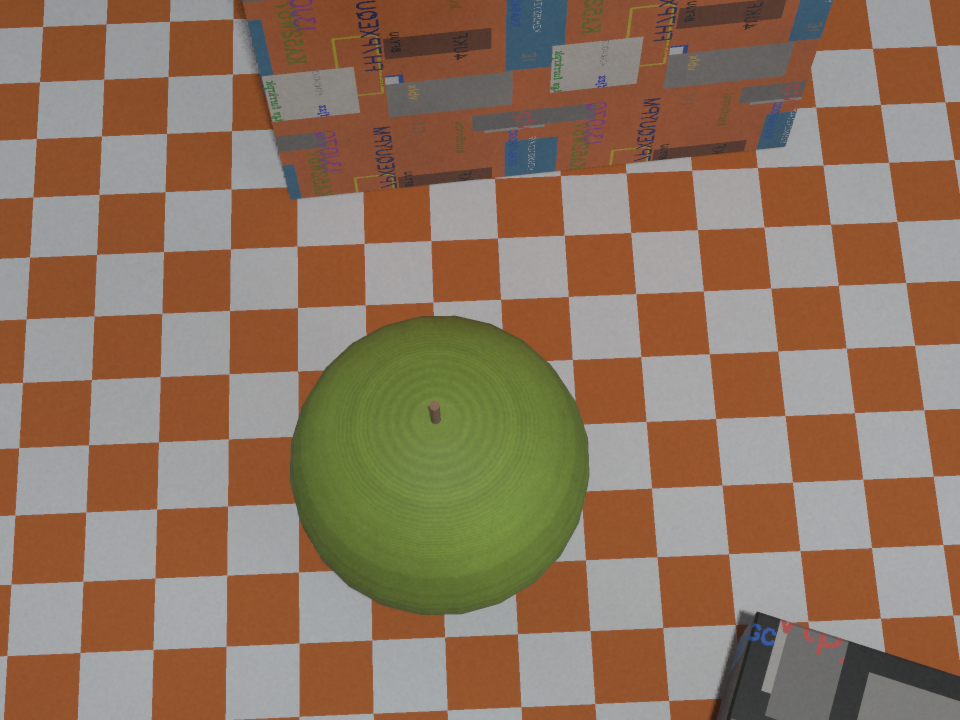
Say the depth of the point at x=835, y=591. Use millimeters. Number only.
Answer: 486
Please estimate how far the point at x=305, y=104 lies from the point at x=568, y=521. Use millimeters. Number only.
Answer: 136
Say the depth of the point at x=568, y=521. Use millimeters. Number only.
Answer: 446
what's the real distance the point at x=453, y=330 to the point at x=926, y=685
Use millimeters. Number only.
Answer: 149
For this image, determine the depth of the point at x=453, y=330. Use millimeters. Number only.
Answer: 446
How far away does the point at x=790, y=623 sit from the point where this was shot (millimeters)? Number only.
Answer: 447
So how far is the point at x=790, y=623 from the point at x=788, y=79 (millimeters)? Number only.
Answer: 156
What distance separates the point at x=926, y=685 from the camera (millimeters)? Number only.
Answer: 441
